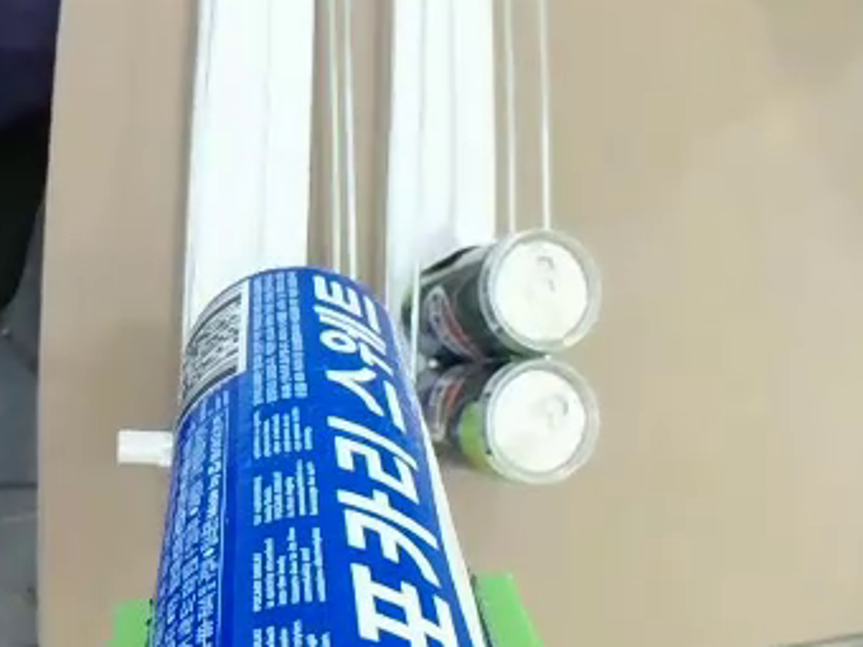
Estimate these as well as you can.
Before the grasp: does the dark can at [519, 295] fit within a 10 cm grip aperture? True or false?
True.
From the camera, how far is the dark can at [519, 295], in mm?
390
